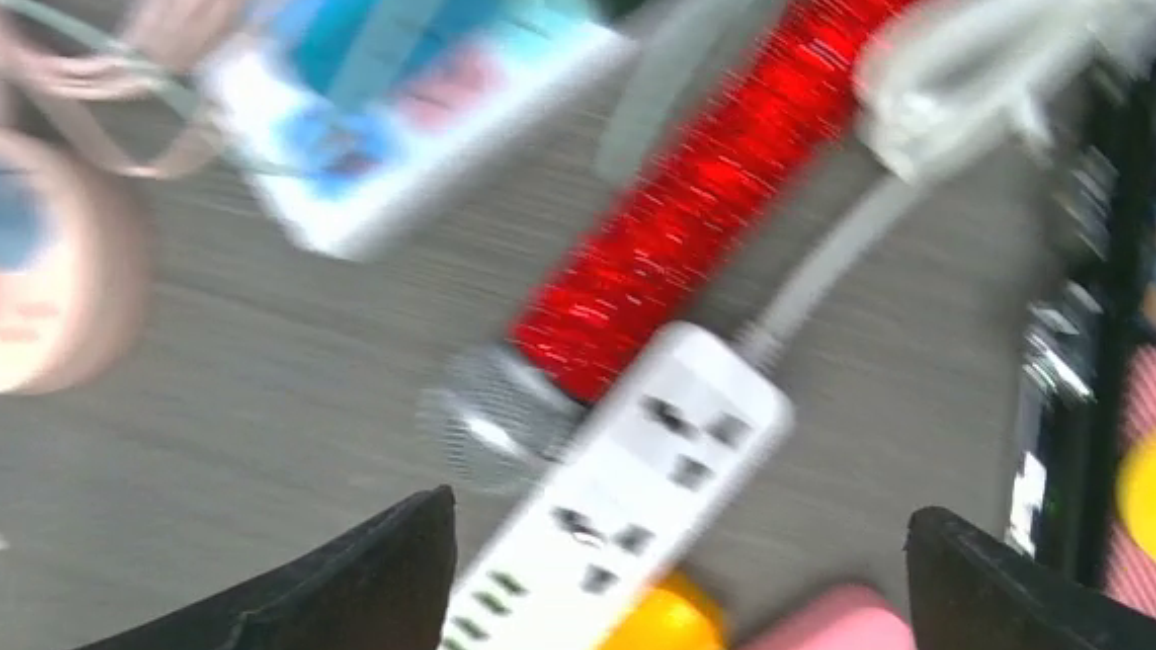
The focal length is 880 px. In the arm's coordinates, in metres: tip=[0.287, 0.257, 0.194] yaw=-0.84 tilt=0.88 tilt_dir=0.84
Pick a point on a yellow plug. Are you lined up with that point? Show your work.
Yellow plug: pixel (663, 648)
Spot straight below the gripper: (742, 469)
Offset right in the picture ≈ -0.028 m
Offset up in the picture ≈ -0.062 m
Picture right, in the arm's axes = (cos(yaw), sin(yaw)) = (cos(-0.84), sin(-0.84)) = (0.667, -0.745)
Picture up, in the arm's axes = (-sin(yaw), cos(yaw)) = (0.745, 0.667)
Move = offset right * picture right + offset up * picture up = -0.028 * (0.667, -0.745) + (-0.062) * (0.745, 0.667) = (-0.065, -0.020) m
Goal = tip + move = (0.287, 0.257) + (-0.065, -0.020) = (0.222, 0.237) m
Distance to move = sqrt((-0.065)^2 + (-0.020)^2) = 0.068 m
Lined up (within 0.02 m)? 0.068 >= 0.02, so no
